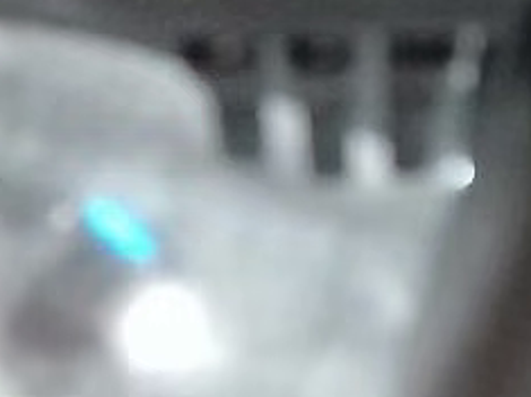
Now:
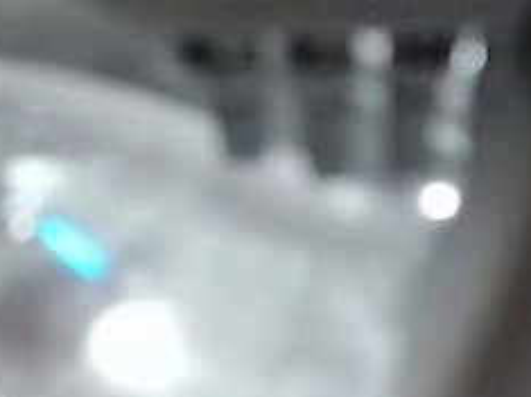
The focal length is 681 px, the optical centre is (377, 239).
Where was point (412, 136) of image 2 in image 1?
on the gripper
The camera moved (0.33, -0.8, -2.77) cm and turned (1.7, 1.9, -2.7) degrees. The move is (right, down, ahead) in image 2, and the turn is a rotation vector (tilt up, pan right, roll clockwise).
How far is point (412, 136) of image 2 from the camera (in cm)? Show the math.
In image 1: it moves with the camera, so can't triangulate
Depth: about 13.4 cm
